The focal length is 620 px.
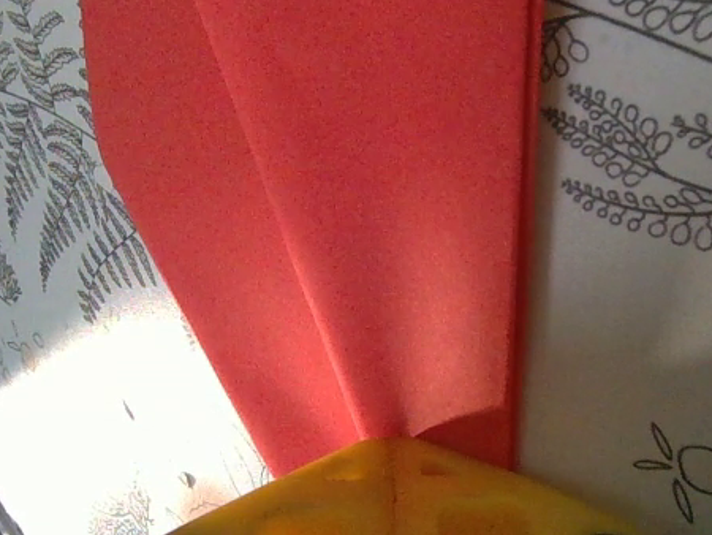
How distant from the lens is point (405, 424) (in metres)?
0.09

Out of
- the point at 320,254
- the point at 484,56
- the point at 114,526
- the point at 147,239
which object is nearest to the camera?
the point at 484,56

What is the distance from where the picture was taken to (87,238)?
14.4cm

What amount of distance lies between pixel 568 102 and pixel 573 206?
0.037ft

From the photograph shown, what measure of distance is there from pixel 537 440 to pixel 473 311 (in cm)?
2.0

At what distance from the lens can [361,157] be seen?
7.4 cm

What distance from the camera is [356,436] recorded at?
0.09 meters

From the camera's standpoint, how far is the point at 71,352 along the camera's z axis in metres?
0.17

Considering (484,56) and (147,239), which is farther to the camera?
(147,239)

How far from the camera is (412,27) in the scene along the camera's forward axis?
0.212 feet

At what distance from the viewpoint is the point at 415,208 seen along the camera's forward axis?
0.07 m

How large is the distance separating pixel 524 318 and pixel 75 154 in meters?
0.11

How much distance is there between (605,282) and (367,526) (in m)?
0.04

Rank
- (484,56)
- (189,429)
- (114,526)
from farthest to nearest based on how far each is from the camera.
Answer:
(114,526)
(189,429)
(484,56)

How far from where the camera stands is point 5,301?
0.19 meters

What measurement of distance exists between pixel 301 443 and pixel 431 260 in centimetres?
4.6

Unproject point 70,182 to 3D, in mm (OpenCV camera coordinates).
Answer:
(-65, -19, 142)

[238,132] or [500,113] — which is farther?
[238,132]

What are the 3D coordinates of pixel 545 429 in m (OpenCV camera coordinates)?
(0.023, 0.020, 0.076)

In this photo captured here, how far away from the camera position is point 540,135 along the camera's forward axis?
65 mm

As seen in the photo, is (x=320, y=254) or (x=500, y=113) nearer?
(x=500, y=113)

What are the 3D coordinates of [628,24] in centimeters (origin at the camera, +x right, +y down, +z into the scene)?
(2.6, -2.3, 5.6)

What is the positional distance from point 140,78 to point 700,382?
92 millimetres
